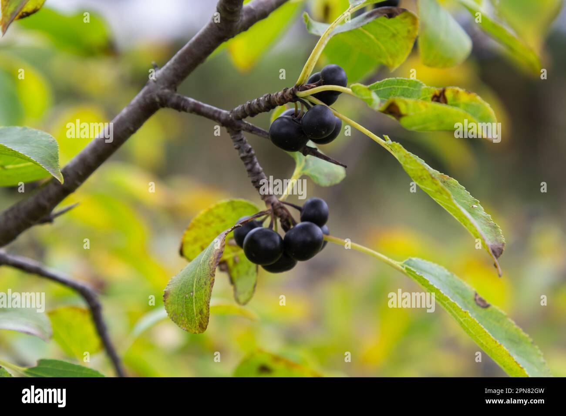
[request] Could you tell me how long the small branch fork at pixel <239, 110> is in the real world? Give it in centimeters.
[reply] Roughly 4 cm.
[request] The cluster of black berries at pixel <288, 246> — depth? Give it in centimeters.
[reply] Roughly 15 cm.
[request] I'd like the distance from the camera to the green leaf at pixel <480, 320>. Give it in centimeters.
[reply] Approximately 16 cm.
